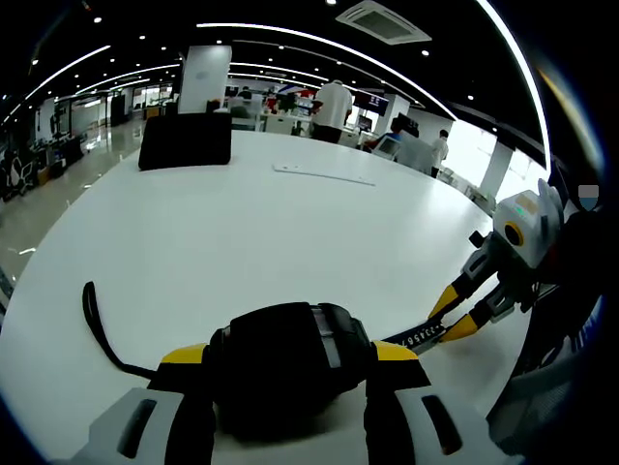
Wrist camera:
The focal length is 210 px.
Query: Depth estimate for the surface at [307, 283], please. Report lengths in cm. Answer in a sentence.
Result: Measured from the camera, the surface at [307, 283] is 20.4 centimetres away.
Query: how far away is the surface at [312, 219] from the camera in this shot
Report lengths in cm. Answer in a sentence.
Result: The surface at [312, 219] lies at roughly 30.4 centimetres from the camera.
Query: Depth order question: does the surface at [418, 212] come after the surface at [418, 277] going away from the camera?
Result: yes
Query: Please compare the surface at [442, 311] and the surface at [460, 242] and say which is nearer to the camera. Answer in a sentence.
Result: Of the surface at [442, 311] and the surface at [460, 242], nearest the camera position is the surface at [442, 311].
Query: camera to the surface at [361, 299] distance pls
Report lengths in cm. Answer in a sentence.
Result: The depth of the surface at [361, 299] is 20.2 centimetres.
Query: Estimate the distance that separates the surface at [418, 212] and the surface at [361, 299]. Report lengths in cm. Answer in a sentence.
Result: From the surface at [418, 212] to the surface at [361, 299] it is 38.0 centimetres.
